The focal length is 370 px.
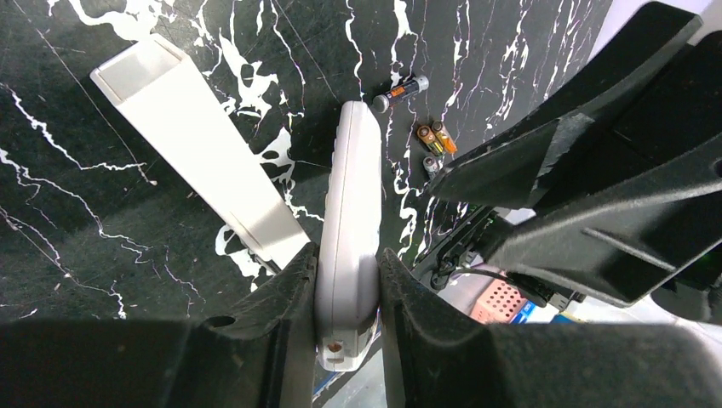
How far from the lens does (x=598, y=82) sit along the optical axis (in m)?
0.151

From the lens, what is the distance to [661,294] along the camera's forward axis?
256 millimetres

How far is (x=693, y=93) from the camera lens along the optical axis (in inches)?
5.75

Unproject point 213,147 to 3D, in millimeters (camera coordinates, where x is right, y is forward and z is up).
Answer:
(-48, 126, 21)

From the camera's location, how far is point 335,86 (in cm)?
19.1

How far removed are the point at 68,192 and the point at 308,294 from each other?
0.096m

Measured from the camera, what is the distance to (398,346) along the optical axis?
0.072 m

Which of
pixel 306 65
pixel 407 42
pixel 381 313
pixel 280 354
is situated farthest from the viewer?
pixel 407 42

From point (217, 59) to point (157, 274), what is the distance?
10.2 centimetres

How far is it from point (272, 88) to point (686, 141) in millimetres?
174

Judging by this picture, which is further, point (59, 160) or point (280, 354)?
point (59, 160)

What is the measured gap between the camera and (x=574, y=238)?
13.0 centimetres

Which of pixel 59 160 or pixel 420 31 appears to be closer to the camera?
pixel 59 160

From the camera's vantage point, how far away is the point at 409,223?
351mm

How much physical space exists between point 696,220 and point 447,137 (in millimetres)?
176

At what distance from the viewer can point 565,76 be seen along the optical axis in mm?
468

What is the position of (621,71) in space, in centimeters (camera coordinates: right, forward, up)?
(10.9, 14.8, 5.5)

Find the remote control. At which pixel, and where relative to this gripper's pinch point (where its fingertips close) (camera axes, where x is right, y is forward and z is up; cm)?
(351, 204), offset (0.1, -1.1, 1.9)
